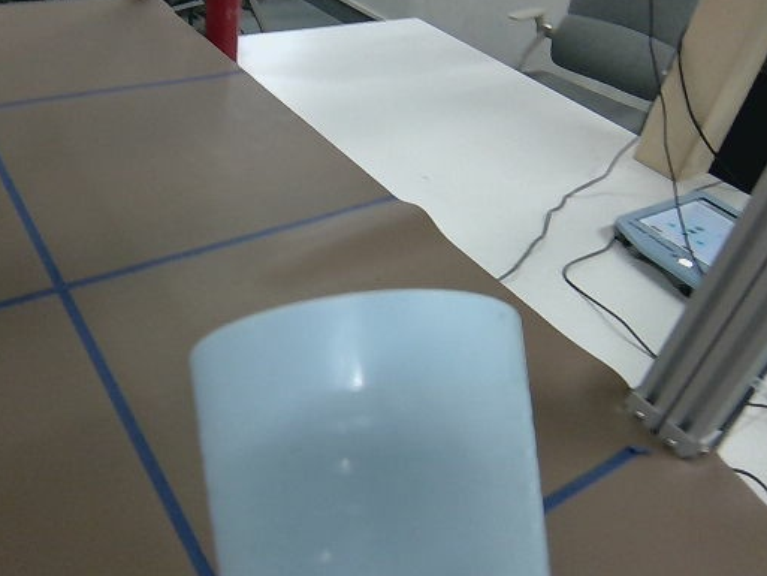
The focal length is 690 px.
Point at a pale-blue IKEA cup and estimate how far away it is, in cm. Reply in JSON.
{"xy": [367, 434], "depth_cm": 12.2}
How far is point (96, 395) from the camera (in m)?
0.553
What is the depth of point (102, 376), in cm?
56.9
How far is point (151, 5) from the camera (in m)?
1.287
